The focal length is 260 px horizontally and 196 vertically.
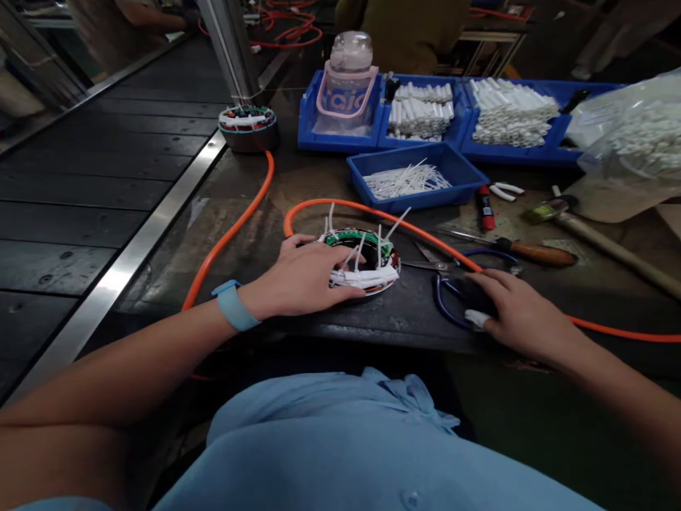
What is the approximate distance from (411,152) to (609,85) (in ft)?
1.47

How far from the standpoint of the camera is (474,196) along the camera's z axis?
0.48m

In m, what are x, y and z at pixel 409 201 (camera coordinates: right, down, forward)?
(0.106, -0.112, 0.400)

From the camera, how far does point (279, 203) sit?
0.45 metres

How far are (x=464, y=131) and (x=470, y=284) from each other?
0.37 meters

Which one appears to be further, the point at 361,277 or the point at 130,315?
the point at 130,315

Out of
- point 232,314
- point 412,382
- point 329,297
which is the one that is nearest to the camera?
point 232,314

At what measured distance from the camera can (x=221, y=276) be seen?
37.3 centimetres

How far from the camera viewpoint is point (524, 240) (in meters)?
0.44

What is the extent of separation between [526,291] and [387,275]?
16.5 centimetres

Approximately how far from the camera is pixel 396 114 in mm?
497

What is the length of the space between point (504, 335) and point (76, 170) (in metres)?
0.82

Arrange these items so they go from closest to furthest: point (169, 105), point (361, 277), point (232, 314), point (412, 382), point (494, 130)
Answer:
1. point (232, 314)
2. point (361, 277)
3. point (412, 382)
4. point (494, 130)
5. point (169, 105)

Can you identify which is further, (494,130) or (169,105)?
(169,105)

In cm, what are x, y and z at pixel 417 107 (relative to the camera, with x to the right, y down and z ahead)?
(15.0, -38.9, 49.1)

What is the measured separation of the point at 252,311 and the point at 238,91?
1.956 feet

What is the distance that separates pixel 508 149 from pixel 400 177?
0.721 ft

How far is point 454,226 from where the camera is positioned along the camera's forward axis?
0.44m

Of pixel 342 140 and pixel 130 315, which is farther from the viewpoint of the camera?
pixel 342 140

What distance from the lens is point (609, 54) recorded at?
70.58 inches

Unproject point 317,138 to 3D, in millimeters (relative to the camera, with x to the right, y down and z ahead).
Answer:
(-46, -310, 491)

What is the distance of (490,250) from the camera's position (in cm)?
40.3

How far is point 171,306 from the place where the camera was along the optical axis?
34.8cm
